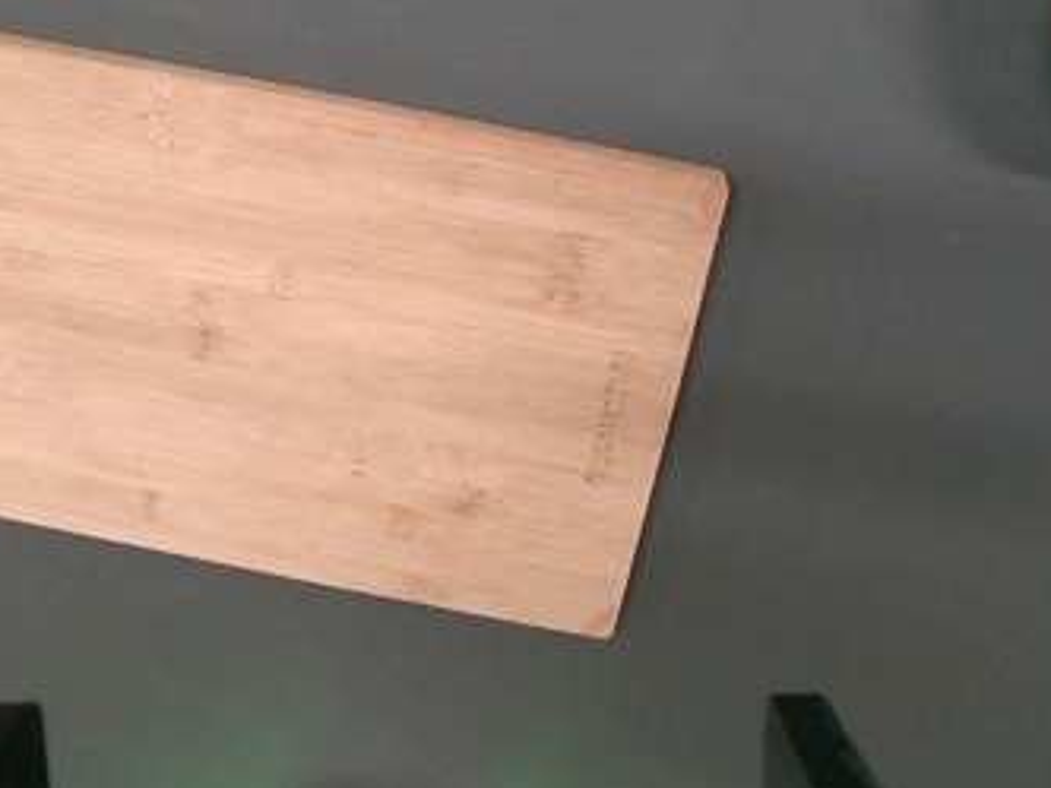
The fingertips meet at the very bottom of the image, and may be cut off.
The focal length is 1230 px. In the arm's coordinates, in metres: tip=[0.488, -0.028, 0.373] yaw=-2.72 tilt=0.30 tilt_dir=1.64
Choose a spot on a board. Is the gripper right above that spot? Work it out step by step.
Board: at (299, 333)
Spot straight below the gripper: (557, 135)
Offset right in the image ≈ -0.116 m
Offset up in the image ≈ -0.090 m
Image right, in the arm's axes = (cos(yaw), sin(yaw)) = (cos(-2.72), sin(-2.72)) = (-0.912, -0.409)
Image up, in the arm's axes = (-sin(yaw), cos(yaw)) = (0.409, -0.912)
Move = offset right × image right + offset up × image up = -0.116 × (-0.912, -0.409) + (-0.090) × (0.409, -0.912) = (0.069, 0.130) m
Target = tip + move = (0.488, -0.028) + (0.069, 0.130) = (0.557, 0.102) m
Distance to move = √(0.069² + 0.130²) = 0.147 m
Lined up (within 0.02 m)? 0.147 ≥ 0.02, so no
